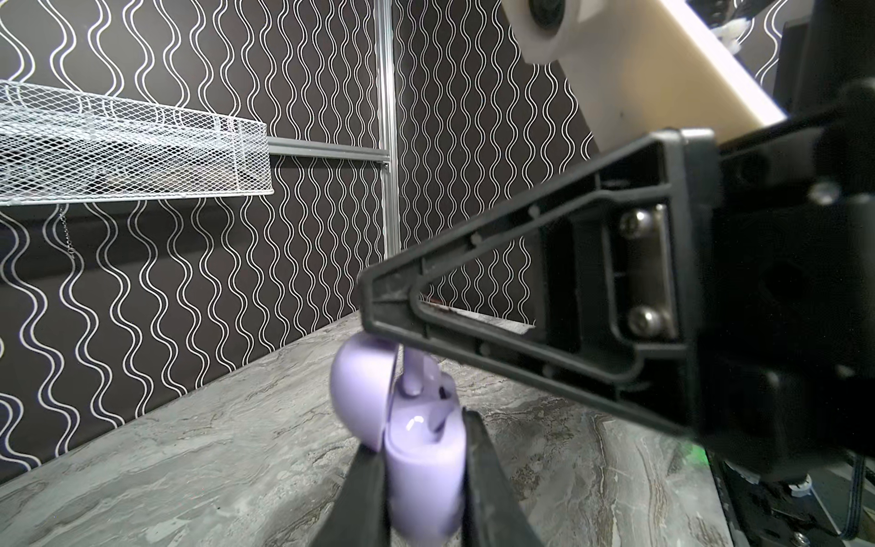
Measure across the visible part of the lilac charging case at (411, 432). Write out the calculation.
Actual size ≈ 2.2 cm
Edge pixels: (375, 451), (460, 408)
Apparent size = √((460 − 375)² + (451 − 408)²) = 95 px
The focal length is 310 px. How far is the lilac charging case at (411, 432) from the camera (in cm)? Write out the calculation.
Distance = focal length × actual size / apparent size = 310 × 2.2 / 95 = 7.2 cm
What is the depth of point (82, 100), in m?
0.383
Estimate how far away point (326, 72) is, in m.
0.741
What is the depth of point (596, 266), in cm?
8.0
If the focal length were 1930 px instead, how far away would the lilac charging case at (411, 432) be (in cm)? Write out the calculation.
Distance = focal length × actual size / apparent size = 1930 × 2.2 / 95 = 44.7 cm
